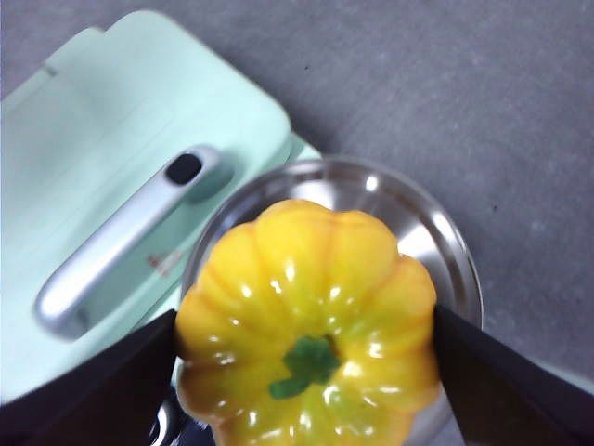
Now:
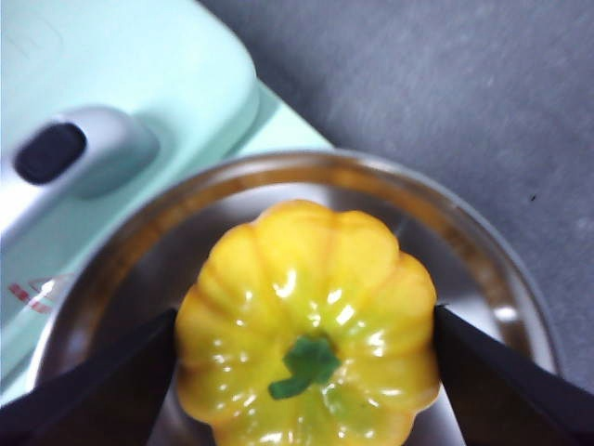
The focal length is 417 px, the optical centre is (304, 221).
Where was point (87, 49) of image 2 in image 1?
[188, 117]
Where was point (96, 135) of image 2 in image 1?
[205, 161]
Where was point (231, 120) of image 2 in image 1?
[275, 155]
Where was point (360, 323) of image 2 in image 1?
moved
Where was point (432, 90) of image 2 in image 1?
[413, 134]
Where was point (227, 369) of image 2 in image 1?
moved
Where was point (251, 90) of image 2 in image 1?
[287, 137]
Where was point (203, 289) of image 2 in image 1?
moved
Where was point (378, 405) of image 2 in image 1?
moved
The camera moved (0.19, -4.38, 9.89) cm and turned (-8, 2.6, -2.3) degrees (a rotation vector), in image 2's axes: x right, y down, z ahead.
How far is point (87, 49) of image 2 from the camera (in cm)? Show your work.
Match in image 1: (188, 117)
Lens distortion: small
Corrected for the turn = (188, 117) rotated by (8, -2.6, 2.3) degrees = (167, 45)
Shift in x = 167 - 87 = 80 px
Pixels from centre = 167 - 304 = -137 px
Depth = (focal length × move right - pixels from centre × move ahead) / shift = (417 × 0.19 - (-137) × 9.89) / 80 = (79.23 - (-1354.93)) / 80 = 1434.16 / 80 = 17.9 cm
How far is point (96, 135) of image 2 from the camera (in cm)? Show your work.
Match in image 1: (205, 161)
Lens distortion: small
Corrected for the turn = (205, 161) rotated by (8, -2.6, 2.3) degrees = (185, 94)
Shift in x = 185 - 96 = 89 px
Pixels from centre = 185 - 304 = -119 px
Depth = (focal length × move right - pixels from centre × move ahead) / shift = (417 × 0.19 - (-119) × 9.89) / 89 = (79.23 - (-1176.91)) / 89 = 1256.14 / 89 = 14.1 cm
